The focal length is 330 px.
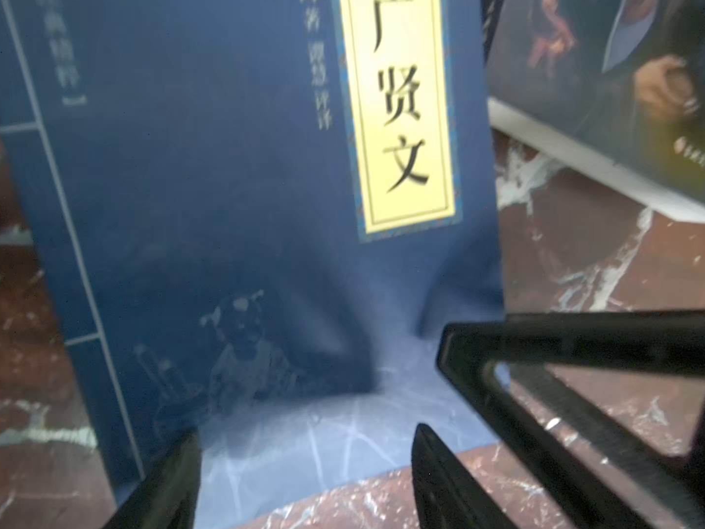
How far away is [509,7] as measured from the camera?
11.0 cm

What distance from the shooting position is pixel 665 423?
21.6cm

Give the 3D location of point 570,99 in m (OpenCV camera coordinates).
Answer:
(0.074, -0.054, 0.124)

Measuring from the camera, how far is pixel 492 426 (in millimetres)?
96

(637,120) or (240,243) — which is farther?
(637,120)

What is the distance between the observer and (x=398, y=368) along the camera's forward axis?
0.367 feet

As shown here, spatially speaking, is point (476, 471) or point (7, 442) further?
point (476, 471)

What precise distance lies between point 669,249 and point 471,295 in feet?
0.46

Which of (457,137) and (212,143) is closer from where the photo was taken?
(212,143)

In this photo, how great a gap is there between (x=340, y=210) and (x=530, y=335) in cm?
5.8

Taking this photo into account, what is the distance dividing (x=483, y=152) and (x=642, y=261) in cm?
12.5

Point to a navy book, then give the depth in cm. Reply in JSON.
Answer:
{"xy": [193, 188], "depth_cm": 8.1}

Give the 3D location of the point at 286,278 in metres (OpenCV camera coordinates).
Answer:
(-0.020, 0.004, 0.094)

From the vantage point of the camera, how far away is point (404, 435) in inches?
4.62

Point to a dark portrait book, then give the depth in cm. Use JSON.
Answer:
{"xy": [651, 87], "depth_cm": 13.9}

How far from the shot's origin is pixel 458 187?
11.0 cm

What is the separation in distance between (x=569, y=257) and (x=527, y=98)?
7.5 centimetres

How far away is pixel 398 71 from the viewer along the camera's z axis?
97 millimetres

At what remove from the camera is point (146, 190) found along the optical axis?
77mm
